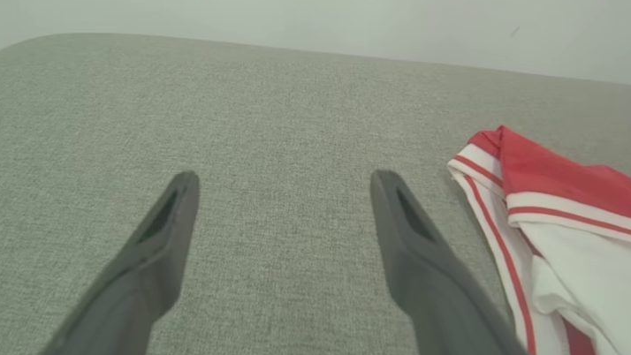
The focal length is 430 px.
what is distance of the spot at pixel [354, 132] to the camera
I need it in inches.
11.8 in
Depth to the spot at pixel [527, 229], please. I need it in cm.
22.3 cm
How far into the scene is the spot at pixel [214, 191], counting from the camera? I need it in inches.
9.5 in
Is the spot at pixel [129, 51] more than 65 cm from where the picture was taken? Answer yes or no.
no
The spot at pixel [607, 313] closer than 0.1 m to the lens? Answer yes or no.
no
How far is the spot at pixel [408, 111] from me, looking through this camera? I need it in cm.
33.3 cm
